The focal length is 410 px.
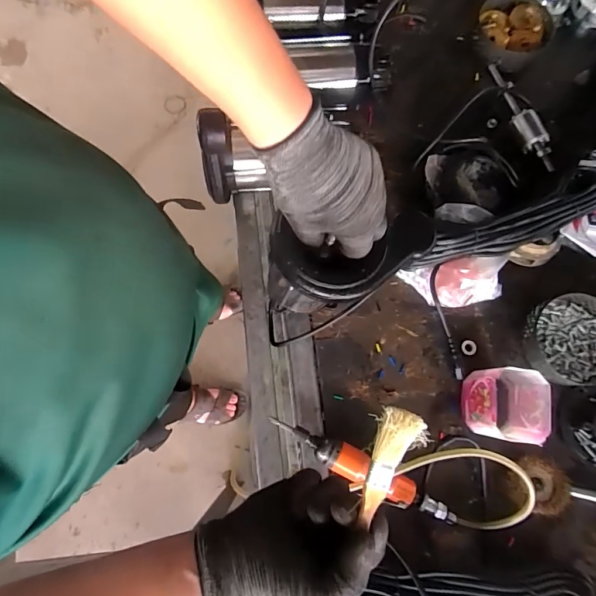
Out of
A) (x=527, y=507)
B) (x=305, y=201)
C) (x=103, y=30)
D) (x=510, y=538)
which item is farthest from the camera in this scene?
(x=103, y=30)

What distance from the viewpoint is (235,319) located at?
1.380 metres

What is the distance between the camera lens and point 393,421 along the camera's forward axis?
0.317 metres

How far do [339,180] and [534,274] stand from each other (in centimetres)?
47.2

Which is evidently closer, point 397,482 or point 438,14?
point 397,482

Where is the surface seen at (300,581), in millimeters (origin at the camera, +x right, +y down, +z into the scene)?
(2, 203, 296)

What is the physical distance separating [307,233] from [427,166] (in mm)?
345

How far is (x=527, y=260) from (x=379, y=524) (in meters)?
0.487

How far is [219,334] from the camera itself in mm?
1369

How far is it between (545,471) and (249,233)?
54.9cm

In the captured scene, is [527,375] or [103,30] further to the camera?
[103,30]

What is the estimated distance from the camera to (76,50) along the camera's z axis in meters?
1.589

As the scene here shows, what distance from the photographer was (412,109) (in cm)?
73.3

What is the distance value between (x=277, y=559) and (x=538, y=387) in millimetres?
411

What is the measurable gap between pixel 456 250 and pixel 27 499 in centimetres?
54.1

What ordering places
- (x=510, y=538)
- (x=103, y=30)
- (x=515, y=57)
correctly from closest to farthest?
(x=510, y=538) < (x=515, y=57) < (x=103, y=30)

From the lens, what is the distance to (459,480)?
0.591 meters

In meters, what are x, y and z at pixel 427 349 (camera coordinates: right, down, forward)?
(0.197, 0.078, 0.635)

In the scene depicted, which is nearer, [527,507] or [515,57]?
[527,507]

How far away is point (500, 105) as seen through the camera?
708mm

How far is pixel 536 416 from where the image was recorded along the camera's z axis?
54.4 centimetres

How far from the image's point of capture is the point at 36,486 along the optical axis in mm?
263

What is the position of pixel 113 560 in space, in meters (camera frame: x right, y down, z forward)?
(-0.152, 0.217, 0.342)
